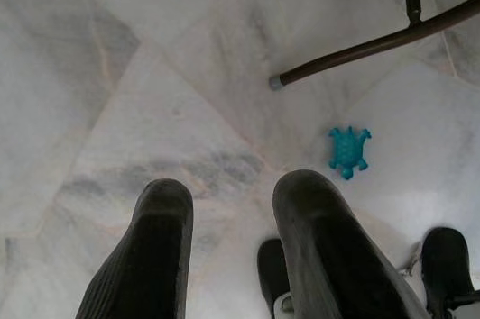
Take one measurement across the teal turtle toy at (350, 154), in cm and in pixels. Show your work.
Actual span ≈ 8.7 cm
Edge pixels: (350, 126), (350, 177)
Span in the image = 177 - 126 = 51 px
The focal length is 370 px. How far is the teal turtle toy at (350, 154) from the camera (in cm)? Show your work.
Distance = focal length * actual span / span in the image = 370 * 8.7 / 51 = 63.1 cm
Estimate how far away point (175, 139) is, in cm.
65.6
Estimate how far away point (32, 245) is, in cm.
67.3
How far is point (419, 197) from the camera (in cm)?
61.2
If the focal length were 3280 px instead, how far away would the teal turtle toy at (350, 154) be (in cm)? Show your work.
Distance = focal length * actual span / span in the image = 3280 * 8.7 / 51 = 559.5 cm
